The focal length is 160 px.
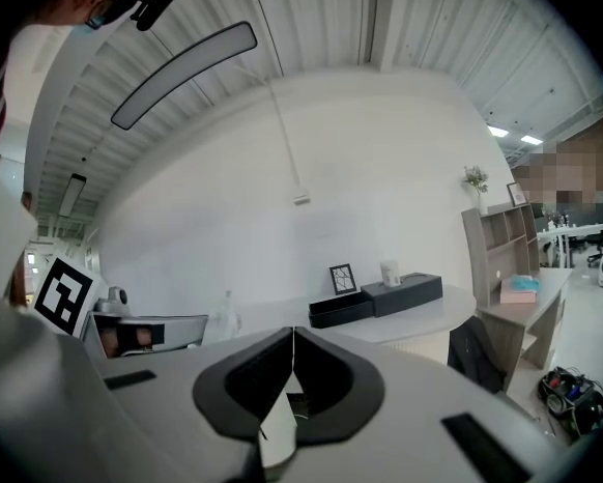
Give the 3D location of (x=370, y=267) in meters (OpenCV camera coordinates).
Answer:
(0.376, 0.142, 0.813)

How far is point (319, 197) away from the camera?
885 mm

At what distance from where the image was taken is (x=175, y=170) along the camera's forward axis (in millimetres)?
1078

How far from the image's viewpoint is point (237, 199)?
95.4 cm

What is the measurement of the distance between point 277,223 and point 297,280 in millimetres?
349

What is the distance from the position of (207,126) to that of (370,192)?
4.714ft

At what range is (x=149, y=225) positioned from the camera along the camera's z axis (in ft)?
3.492

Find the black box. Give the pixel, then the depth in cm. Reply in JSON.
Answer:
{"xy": [341, 310], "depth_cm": 42.5}

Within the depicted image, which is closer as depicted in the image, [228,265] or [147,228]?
[228,265]

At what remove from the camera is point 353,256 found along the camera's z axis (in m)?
0.831

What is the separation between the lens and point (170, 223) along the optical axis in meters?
1.024

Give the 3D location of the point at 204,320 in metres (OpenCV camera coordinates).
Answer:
(-0.105, 0.086, 0.141)

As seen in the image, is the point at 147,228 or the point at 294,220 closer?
the point at 294,220

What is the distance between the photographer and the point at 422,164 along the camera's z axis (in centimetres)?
82.4

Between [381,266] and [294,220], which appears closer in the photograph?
[381,266]

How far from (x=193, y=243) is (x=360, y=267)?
110.8 cm

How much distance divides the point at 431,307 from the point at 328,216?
0.644 meters

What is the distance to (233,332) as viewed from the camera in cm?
14.7
